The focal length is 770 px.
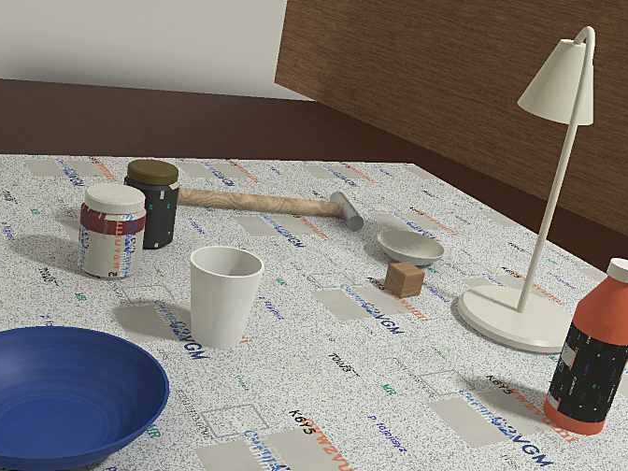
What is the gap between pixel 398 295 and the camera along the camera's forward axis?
0.997 metres

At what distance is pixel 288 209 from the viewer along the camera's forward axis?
1.203 m

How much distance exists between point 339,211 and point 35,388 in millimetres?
640

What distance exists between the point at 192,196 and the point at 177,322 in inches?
14.08

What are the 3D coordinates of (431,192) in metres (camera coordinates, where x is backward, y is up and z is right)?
(-1.474, 0.084, 0.226)

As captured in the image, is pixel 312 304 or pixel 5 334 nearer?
pixel 5 334

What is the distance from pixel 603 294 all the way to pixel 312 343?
30.9 centimetres

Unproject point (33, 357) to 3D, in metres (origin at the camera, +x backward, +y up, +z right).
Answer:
(-0.687, -0.107, -0.247)

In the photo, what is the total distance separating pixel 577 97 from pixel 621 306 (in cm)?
28.8

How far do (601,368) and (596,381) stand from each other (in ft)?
0.049

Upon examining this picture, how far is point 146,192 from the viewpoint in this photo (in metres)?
0.963

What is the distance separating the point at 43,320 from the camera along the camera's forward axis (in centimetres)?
79.6

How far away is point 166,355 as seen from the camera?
773 millimetres

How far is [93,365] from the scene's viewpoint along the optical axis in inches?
27.40

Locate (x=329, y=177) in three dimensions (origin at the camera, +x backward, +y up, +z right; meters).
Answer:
(-1.444, 0.110, 0.029)

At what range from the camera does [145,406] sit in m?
0.650

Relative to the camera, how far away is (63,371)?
2.268ft

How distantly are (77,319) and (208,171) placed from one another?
57.4 cm

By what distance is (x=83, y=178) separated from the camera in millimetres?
1202
